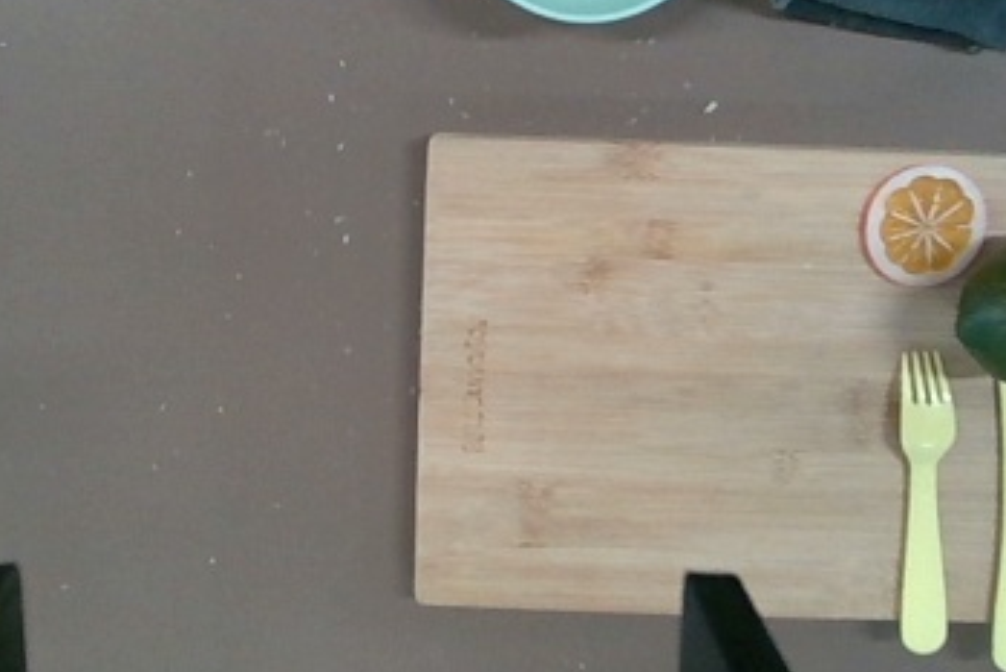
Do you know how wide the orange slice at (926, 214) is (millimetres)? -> Around 57mm across.
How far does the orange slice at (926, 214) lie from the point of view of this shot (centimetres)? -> Depth: 51.5cm.
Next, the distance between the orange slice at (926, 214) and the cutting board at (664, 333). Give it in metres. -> Best guess: 0.132m.
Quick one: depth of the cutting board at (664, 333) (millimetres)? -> Close to 534mm.
